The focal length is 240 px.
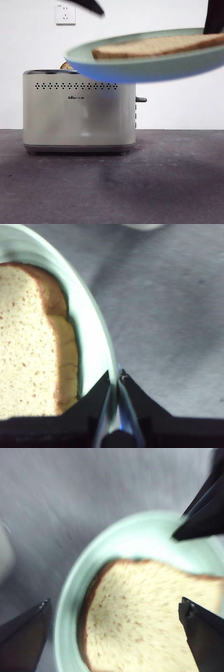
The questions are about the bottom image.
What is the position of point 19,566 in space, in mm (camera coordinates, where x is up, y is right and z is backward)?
(-11, -152, -391)

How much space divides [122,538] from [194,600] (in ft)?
0.303

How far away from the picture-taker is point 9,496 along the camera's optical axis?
43.5cm

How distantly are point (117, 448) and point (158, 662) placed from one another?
0.473 meters

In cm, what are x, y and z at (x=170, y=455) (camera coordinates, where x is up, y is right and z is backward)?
(25.0, 14.0, -56.5)

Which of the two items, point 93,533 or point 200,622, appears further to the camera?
point 93,533

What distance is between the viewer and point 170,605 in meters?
0.223

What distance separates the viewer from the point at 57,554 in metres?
0.414

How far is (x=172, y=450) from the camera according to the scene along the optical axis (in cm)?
57.3

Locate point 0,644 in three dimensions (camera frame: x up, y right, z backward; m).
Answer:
(-0.029, -0.039, -0.085)

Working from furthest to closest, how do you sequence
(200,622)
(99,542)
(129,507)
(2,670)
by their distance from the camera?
(129,507)
(99,542)
(200,622)
(2,670)

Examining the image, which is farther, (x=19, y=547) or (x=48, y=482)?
(x=48, y=482)

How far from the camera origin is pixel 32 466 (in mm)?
469

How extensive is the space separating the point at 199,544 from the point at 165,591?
2.45 inches

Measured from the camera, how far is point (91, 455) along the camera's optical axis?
0.512 meters

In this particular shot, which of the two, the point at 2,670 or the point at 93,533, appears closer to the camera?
the point at 2,670

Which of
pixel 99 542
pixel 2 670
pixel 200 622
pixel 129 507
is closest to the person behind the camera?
pixel 2 670

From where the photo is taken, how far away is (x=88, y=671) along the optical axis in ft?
0.678

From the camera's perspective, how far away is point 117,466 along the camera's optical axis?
1.700 feet

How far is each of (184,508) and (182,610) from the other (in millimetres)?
430

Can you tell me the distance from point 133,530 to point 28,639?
0.146 meters

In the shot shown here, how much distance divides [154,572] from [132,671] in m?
0.091

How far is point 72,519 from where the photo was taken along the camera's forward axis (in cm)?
44.7
